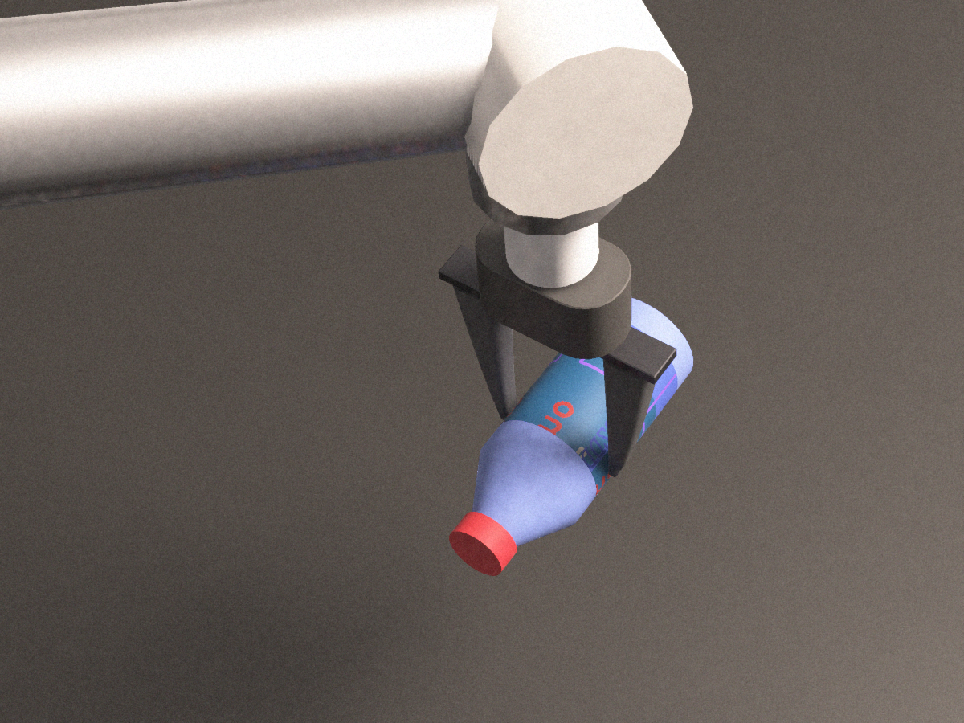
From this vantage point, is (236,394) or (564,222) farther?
(236,394)

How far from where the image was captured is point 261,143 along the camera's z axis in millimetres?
782

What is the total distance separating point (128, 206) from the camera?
57.35 inches

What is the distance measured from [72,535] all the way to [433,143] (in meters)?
0.556

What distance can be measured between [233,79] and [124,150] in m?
0.046

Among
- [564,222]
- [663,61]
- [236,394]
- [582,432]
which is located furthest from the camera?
[236,394]

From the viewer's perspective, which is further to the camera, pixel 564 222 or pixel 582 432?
pixel 582 432

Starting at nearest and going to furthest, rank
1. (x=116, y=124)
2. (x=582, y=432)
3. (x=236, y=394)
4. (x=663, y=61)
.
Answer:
(x=116, y=124)
(x=663, y=61)
(x=582, y=432)
(x=236, y=394)

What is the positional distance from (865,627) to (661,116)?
52.0 cm

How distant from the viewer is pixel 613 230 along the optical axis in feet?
4.755

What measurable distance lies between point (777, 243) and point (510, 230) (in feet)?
1.842

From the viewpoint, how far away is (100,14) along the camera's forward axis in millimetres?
773

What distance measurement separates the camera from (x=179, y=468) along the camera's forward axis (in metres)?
1.321

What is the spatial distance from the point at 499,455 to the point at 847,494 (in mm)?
362

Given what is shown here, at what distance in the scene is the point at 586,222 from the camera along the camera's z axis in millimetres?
882

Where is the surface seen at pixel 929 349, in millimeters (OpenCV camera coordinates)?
(287, -8, 1389)

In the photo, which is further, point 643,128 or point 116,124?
point 643,128

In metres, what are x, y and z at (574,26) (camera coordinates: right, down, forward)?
(0.034, -0.123, 0.795)

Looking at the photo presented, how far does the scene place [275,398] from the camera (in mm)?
1356

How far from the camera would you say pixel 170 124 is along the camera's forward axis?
2.502 ft

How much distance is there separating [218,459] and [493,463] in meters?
0.342

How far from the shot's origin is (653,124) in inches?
32.63

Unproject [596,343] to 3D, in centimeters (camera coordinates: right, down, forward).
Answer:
(5.0, -0.8, 94.6)
